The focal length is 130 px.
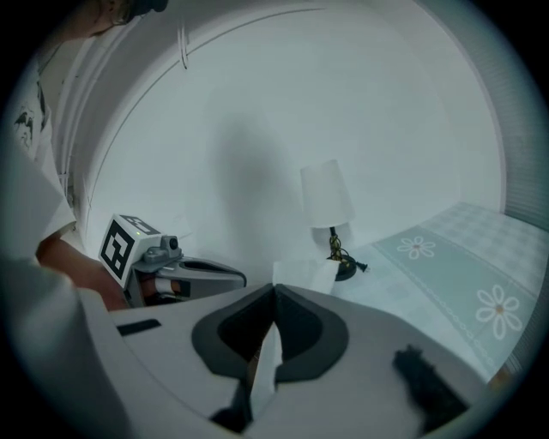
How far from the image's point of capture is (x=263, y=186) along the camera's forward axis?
507 millimetres

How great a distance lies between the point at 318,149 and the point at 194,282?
534 mm

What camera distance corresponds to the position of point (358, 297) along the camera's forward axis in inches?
12.07

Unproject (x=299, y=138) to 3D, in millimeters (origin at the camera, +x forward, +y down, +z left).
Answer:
(447, -307, -94)

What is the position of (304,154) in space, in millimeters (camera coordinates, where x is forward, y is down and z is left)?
(461, -243, -113)

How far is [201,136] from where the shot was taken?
483 millimetres

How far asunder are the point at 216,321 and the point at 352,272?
47.1 centimetres

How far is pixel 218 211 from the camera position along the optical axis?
55.6 centimetres

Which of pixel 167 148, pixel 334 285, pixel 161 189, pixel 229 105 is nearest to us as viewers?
pixel 334 285

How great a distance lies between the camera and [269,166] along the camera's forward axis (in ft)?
1.59

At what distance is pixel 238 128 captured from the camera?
0.46 m

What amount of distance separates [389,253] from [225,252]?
28.35 inches

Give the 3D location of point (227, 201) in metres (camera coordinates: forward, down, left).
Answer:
(0.540, -0.071, 0.207)

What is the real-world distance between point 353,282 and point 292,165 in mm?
471

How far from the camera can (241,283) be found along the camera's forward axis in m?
0.15

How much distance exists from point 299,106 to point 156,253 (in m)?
0.61

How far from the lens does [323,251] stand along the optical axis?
541 mm

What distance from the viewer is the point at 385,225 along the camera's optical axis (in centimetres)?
47.8

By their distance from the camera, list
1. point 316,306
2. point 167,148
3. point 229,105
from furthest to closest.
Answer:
1. point 167,148
2. point 229,105
3. point 316,306

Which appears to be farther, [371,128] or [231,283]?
[371,128]

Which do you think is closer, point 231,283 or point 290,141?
point 231,283

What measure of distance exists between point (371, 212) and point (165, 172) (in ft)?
3.35
